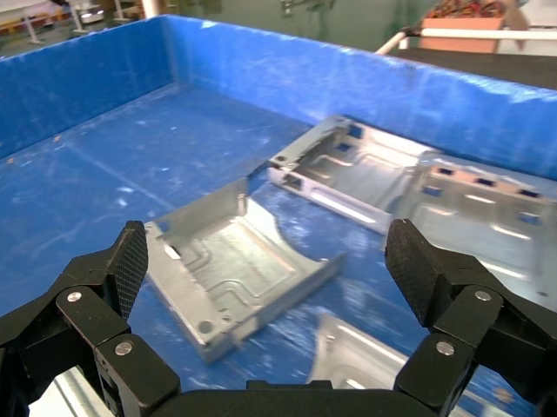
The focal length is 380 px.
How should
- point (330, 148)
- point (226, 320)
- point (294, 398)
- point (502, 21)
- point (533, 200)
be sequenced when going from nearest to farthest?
point (294, 398), point (226, 320), point (533, 200), point (330, 148), point (502, 21)

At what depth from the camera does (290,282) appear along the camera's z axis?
261 millimetres

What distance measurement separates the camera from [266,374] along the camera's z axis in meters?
0.21

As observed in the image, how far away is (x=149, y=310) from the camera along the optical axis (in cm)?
24.1

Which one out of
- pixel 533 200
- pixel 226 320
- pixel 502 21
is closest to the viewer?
pixel 226 320

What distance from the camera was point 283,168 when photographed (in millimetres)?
326

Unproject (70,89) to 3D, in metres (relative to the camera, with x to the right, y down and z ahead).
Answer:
(-0.238, -0.136, 0.411)

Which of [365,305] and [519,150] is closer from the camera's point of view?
[365,305]

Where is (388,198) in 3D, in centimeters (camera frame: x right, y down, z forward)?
(9.2, -0.8, 33.2)

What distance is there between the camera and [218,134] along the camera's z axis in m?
0.42

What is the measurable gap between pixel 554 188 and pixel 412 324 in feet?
0.56

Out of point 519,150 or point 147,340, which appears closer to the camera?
point 147,340

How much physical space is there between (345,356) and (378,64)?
0.27 m

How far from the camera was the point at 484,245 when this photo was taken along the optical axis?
0.943ft

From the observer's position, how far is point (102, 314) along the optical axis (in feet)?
0.30

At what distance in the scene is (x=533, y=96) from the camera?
0.31 meters

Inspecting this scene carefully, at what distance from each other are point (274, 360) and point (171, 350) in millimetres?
62

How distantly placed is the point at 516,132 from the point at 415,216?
4.21 inches

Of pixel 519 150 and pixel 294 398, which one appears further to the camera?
pixel 519 150

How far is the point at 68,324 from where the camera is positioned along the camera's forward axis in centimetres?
9.5

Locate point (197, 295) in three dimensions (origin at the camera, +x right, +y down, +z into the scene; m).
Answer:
(-0.049, 0.052, 0.221)

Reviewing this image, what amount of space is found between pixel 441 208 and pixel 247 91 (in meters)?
0.27

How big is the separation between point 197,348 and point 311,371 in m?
0.07
